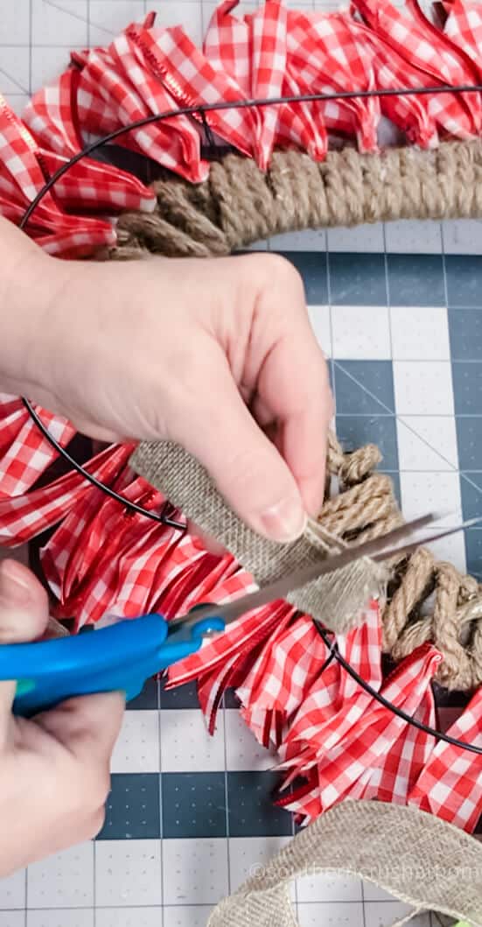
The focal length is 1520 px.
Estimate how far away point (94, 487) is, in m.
0.637
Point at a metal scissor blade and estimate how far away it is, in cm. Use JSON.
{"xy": [316, 571], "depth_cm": 50.3}
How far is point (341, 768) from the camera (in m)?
0.626
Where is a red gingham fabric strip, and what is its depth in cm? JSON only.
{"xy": [372, 740], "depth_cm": 63.0}
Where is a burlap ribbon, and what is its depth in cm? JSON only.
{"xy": [260, 551], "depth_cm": 53.0}
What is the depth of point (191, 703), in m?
0.649
